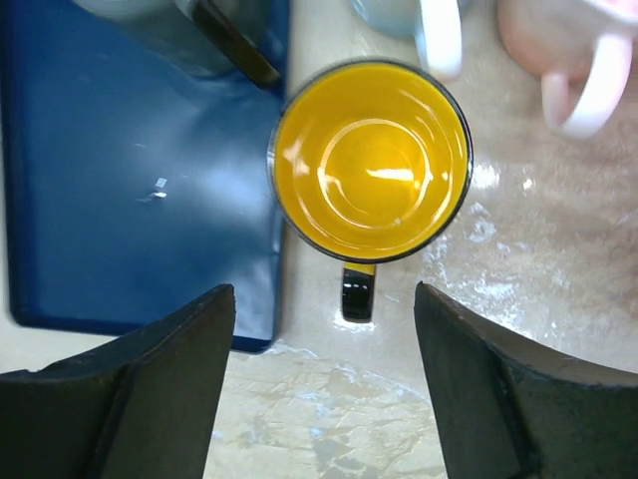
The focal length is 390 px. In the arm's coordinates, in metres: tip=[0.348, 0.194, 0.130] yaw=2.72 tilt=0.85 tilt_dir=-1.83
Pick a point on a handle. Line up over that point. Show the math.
Handle: at (357, 286)
Spot straight below the gripper: (338, 280)
Gap right in the picture ≈ 0.010 m
Gap up in the picture ≈ -0.002 m
Picture right, in the arm's axes = (cos(yaw), sin(yaw)) = (cos(2.72), sin(2.72)) = (-0.912, 0.409)
Picture up, in the arm's axes = (-sin(yaw), cos(yaw)) = (-0.409, -0.912)
Move = gap right × picture right + gap up × picture up = 0.010 × (-0.912, 0.409) + (-0.002) × (-0.409, -0.912) = (-0.008, 0.006) m
New position = tip + move = (0.348, 0.194) + (-0.008, 0.006) = (0.340, 0.200) m
Distance to move = √((-0.008)² + 0.006²) = 0.010 m
Lined up to begin with (within 0.02 m)? 0.010 < 0.02, so yes
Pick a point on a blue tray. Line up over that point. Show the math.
Blue tray: at (107, 127)
Spot straight below the gripper: (338, 280)
Gap right in the picture ≈ -0.178 m
Gap up in the picture ≈ 0.098 m
Picture right, in the arm's axes = (cos(yaw), sin(yaw)) = (cos(2.72), sin(2.72)) = (-0.912, 0.409)
Picture up, in the arm's axes = (-sin(yaw), cos(yaw)) = (-0.409, -0.912)
Move = gap right × picture right + gap up × picture up = -0.178 × (-0.912, 0.409) + 0.098 × (-0.409, -0.912) = (0.122, -0.162) m
New position = tip + move = (0.348, 0.194) + (0.122, -0.162) = (0.470, 0.032) m
Distance to move = √(0.122² + (-0.162)²) = 0.203 m
Lined up to begin with (within 0.02 m)? 0.203 ≥ 0.02, so no
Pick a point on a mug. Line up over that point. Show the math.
Mug: at (371, 159)
Spot straight below the gripper: (338, 280)
Gap right in the picture ≈ 0.011 m
Gap up in the picture ≈ 0.068 m
Picture right, in the arm's axes = (cos(yaw), sin(yaw)) = (cos(2.72), sin(2.72)) = (-0.912, 0.409)
Picture up, in the arm's axes = (-sin(yaw), cos(yaw)) = (-0.409, -0.912)
Move = gap right × picture right + gap up × picture up = 0.011 × (-0.912, 0.409) + 0.068 × (-0.409, -0.912) = (-0.038, -0.058) m
New position = tip + move = (0.348, 0.194) + (-0.038, -0.058) = (0.310, 0.136) m
Distance to move = √((-0.038)² + (-0.058)²) = 0.069 m
Lined up to begin with (within 0.02 m)? 0.069 ≥ 0.02, so no
